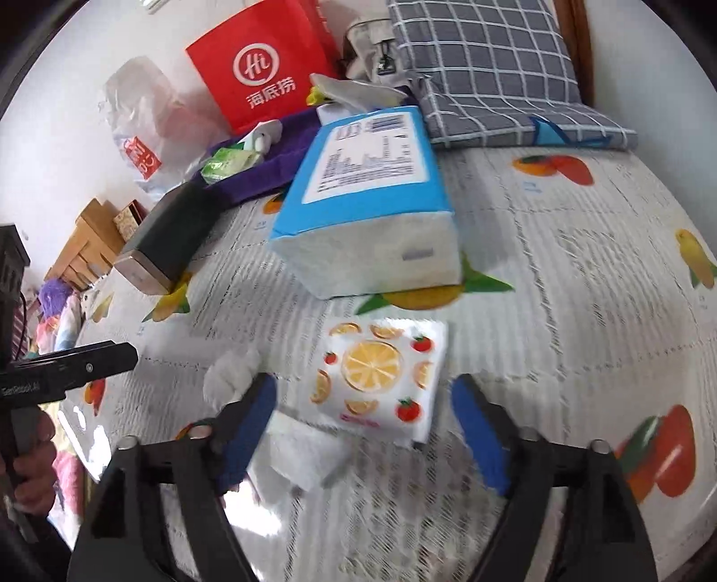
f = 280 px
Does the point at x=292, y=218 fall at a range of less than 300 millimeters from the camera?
Yes
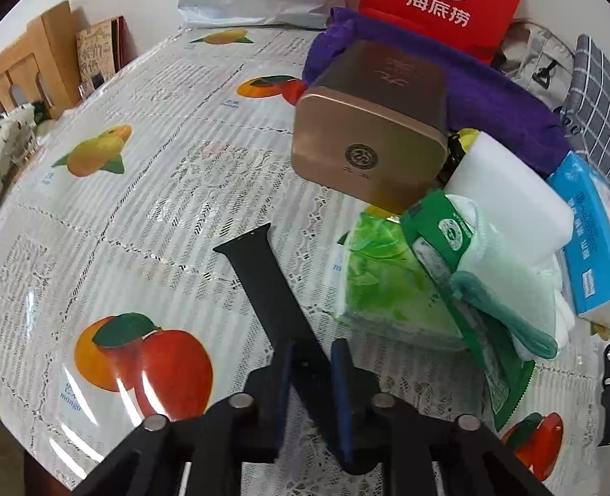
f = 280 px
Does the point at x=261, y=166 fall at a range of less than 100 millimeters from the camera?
No
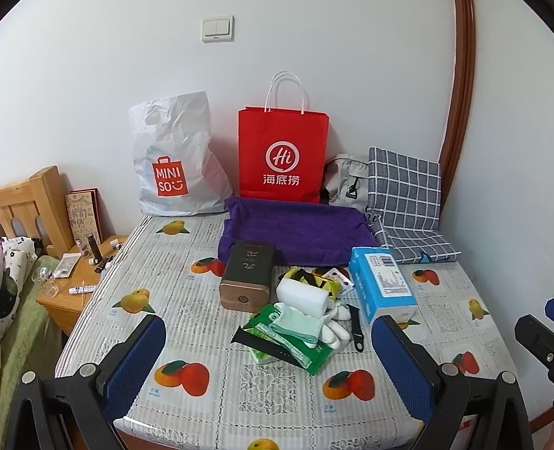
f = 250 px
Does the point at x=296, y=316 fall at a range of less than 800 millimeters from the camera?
Yes
